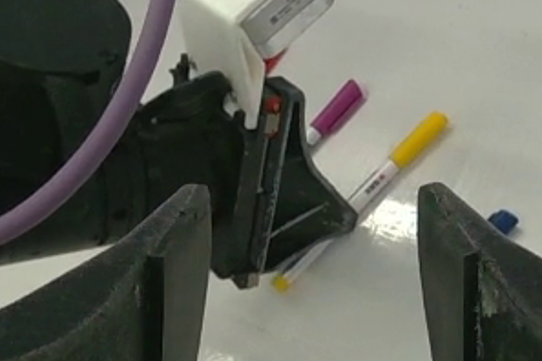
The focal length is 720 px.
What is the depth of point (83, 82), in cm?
23.3
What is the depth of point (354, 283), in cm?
40.0
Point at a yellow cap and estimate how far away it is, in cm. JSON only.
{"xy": [426, 132], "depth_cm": 42.8}
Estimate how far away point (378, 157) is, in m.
0.439
